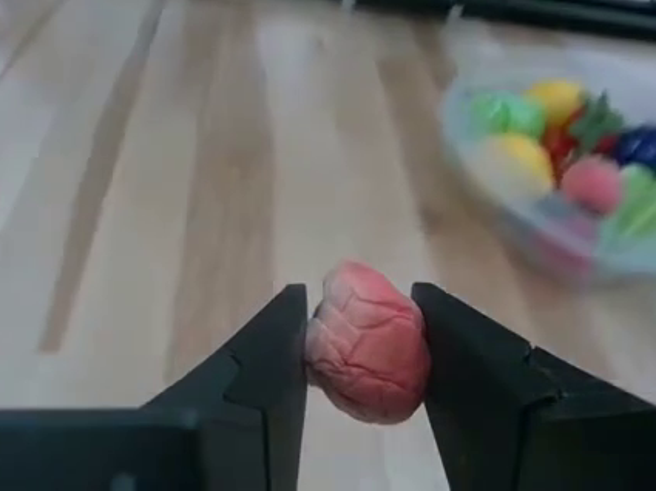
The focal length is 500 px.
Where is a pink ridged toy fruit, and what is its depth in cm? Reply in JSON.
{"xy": [366, 354], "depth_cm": 8.9}
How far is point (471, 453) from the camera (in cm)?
7.3
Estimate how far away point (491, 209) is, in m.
0.310
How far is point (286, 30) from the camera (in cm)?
42.3
